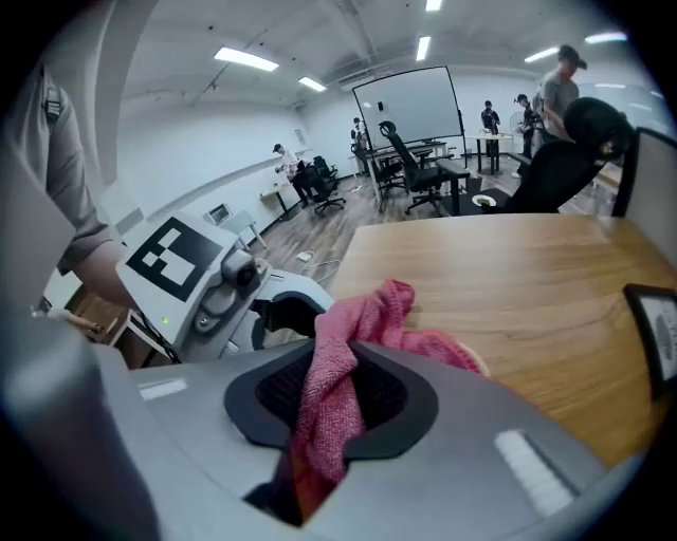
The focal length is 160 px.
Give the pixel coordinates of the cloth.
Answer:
(330, 393)

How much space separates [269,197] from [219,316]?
4308 mm

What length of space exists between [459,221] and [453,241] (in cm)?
6.9

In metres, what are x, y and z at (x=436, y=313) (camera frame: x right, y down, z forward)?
(0.108, 0.052, 0.156)

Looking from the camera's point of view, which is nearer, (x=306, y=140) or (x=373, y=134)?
(x=373, y=134)

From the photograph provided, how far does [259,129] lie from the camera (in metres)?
3.162

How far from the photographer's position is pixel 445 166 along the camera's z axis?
2.124ft

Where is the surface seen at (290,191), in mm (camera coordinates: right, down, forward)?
(-1396, -2188, 4385)

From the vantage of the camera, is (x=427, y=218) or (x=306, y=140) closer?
(x=427, y=218)

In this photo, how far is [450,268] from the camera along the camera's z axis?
0.190 meters

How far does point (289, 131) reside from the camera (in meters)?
4.102

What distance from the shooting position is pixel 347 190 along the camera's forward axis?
13.177ft

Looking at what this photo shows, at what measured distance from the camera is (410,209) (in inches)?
81.40

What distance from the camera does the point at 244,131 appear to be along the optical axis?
280.6cm

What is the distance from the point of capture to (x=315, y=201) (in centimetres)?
290.4

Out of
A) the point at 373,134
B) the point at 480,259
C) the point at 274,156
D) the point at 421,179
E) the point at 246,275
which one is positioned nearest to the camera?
the point at 246,275

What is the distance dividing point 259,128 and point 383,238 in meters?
5.006

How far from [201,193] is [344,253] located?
9.260 feet
